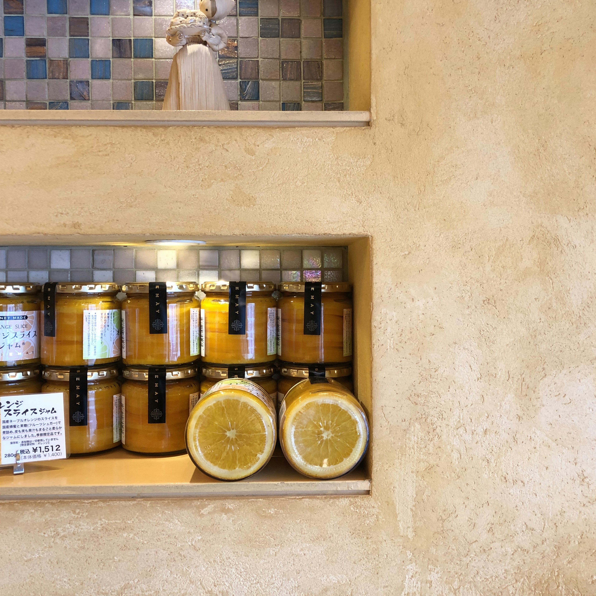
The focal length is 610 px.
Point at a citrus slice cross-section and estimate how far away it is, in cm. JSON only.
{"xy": [230, 433], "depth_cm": 50.0}
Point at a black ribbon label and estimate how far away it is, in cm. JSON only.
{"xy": [78, 396], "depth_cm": 54.2}
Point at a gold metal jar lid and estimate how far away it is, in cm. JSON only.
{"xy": [168, 287], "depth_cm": 55.0}
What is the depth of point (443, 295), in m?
0.50
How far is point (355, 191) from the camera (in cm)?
50.1
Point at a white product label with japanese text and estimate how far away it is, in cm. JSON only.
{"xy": [123, 418], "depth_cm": 56.4}
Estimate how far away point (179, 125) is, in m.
0.50
